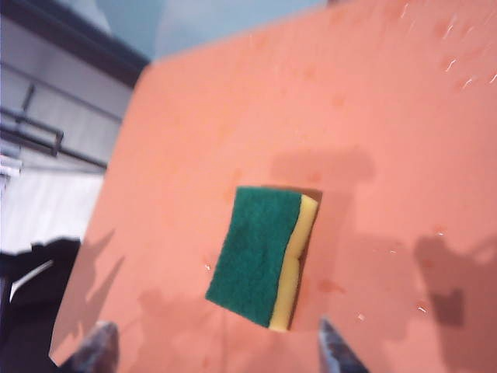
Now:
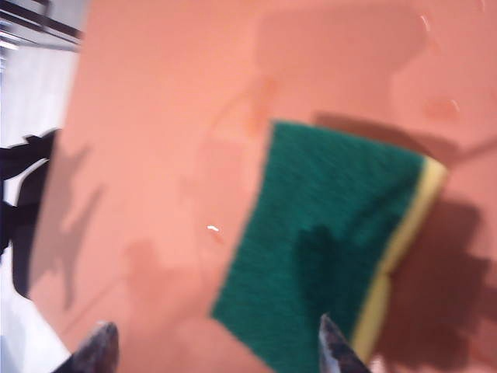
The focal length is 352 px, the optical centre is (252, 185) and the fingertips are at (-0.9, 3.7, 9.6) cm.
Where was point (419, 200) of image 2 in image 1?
[303, 215]
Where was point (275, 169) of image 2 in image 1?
[239, 210]
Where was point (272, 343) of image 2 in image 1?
[240, 300]
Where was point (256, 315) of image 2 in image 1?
[230, 288]
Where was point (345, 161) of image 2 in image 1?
[270, 201]
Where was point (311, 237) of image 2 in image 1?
[257, 242]
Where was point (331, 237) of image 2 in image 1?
[266, 239]
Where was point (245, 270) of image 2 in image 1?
[224, 267]
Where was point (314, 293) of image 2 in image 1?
[260, 268]
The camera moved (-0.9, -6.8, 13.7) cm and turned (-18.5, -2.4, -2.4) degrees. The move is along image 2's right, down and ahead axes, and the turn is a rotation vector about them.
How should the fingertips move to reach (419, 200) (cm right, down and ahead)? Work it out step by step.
Same point in image 1: (303, 215)
Lens distortion: small
With the camera's turn undone = (303, 215) rotated by (18.5, 2.4, 2.4) degrees = (321, 102)
Shift in x = 321 − 419 = -98 px
Pixels from centre = 321 − 252 = 69 px
Depth = (focal length × move right − pixels from centre × move ahead) ÷ shift = (352 × (-0.9) − 69 × 13.7) ÷ (-98) = (-316.8 − 945.3) ÷ (-98) = -1262.1 ÷ (-98) = 12.9 cm
Right of the camera = (x − centre x) × depth ÷ focal length = (419 − 252) × 12.9 ÷ 352 = 6.1 cm
Down from the camera = (y − centre y) × depth ÷ focal length = (200 − 185) × 12.9 ÷ 352 = 0.5 cm
From the fingertips = (right, down, depth) − fingertips = (6.1, 0.5, 12.9) − (-0.9, 3.7, 9.6) = (7.0, -3.2, 3.3) cm
Would closing now pinch that exact spot? no
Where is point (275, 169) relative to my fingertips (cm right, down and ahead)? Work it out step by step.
Same point in image 1: (239, 210)
Lens distortion: small
With the camera's turn undone = (239, 210) rotated by (18.5, 2.4, 2.4) degrees = (255, 94)
Shift in y = 94 − 169 = -75 px
Pixels from centre = 94 − 185 = -91 px
Depth = (focal length × move down − pixels from centre × move ahead) ÷ shift = (352 × (-6.8) − (-91) × 13.7) ÷ (-75) = (-2393.6 − (-1246.7)) ÷ (-75) = -1146.9 ÷ (-75) = 15.3 cm
Right of the camera = (x − centre x) × depth ÷ focal length = (275 − 252) × 15.3 ÷ 352 = 1.0 cm
Down from the camera = (y − centre y) × depth ÷ focal length = (169 − 185) × 15.3 ÷ 352 = -0.7 cm
From the fingertips = (right, down, depth) − fingertips = (1.0, -0.7, 15.3) − (-0.9, 3.7, 9.6) = (1.9, -4.4, 5.7) cm
Would closing now pinch that exact spot? no
